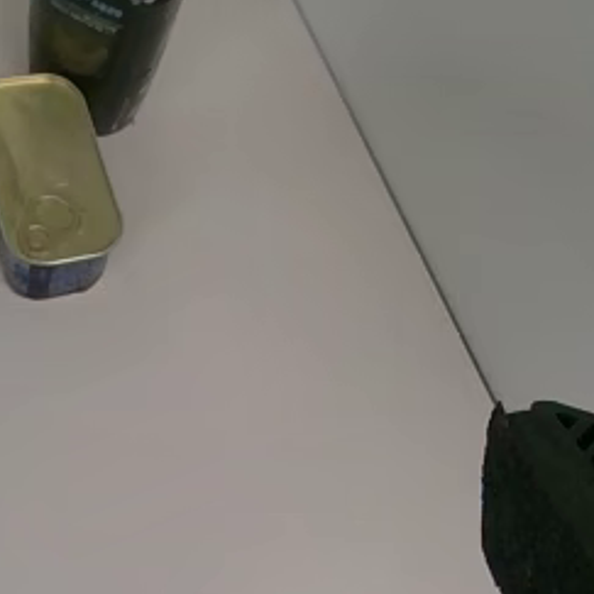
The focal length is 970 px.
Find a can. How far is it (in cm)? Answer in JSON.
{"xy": [42, 182], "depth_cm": 45.0}
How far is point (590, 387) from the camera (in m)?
0.474
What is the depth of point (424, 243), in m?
0.555
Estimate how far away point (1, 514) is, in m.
0.435
